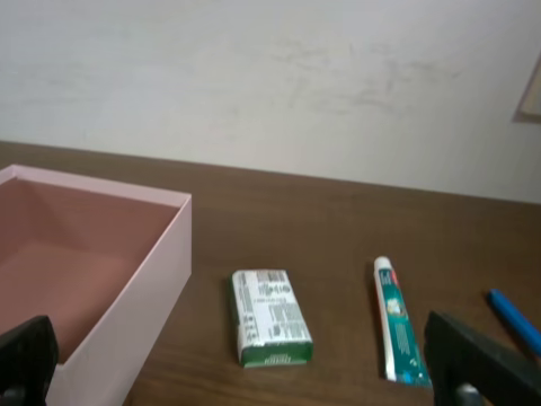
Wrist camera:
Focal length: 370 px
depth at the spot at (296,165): 63.2 cm.
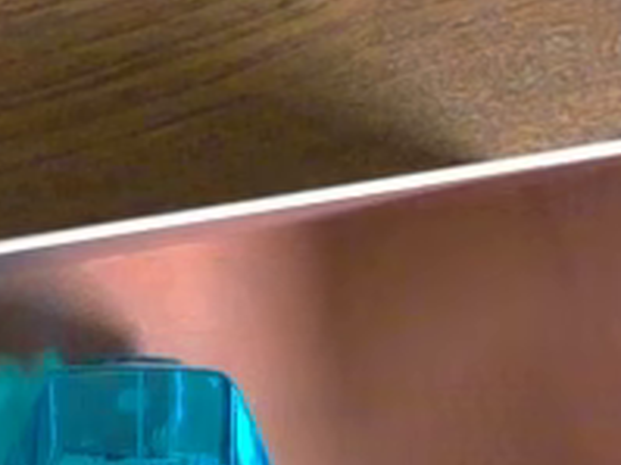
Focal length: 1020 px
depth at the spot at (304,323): 24.6 cm.
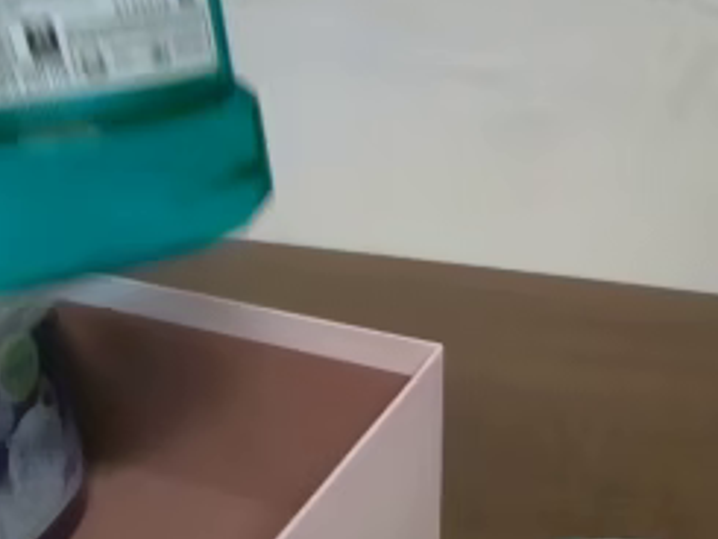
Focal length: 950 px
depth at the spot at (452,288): 60.7 cm.
